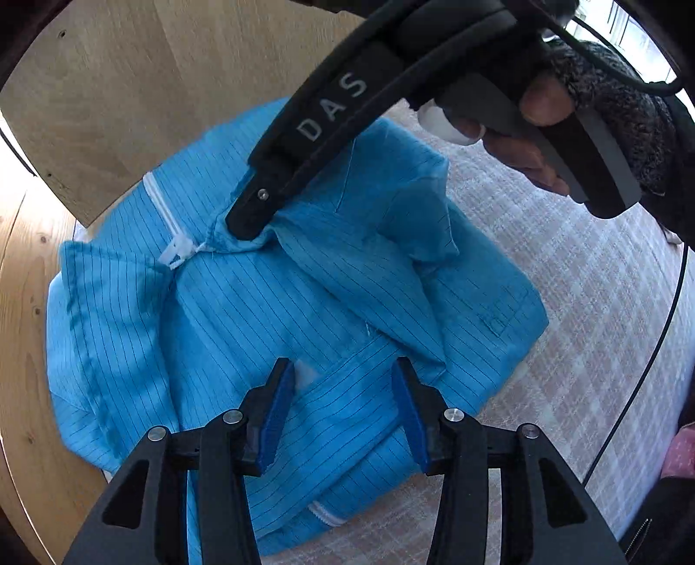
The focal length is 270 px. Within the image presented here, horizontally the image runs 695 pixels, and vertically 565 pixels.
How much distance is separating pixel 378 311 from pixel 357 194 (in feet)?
0.17

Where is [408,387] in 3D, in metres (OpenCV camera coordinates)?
(0.023, 0.034, 0.091)

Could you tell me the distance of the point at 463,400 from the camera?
0.350ft

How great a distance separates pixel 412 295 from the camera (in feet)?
0.37

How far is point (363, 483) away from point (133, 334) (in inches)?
5.07

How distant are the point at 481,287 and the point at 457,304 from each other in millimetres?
17

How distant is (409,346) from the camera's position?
0.11 m

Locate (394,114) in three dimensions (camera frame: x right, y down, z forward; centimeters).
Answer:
(4.5, -16.4, 20.3)

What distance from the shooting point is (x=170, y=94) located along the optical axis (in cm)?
15.7

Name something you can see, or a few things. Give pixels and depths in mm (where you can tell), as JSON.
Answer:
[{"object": "white zipper", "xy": [172, 226], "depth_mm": 128}, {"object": "checked blanket", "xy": [587, 304]}]

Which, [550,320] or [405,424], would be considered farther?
[550,320]

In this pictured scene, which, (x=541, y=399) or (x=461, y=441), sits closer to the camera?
(x=461, y=441)

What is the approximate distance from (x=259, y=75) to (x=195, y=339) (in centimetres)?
25.8

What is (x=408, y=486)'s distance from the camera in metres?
0.11

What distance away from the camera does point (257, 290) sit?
0.12 meters

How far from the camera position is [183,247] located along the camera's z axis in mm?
125

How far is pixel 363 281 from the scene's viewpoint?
4.31 inches

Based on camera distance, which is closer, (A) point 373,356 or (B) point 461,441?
(B) point 461,441
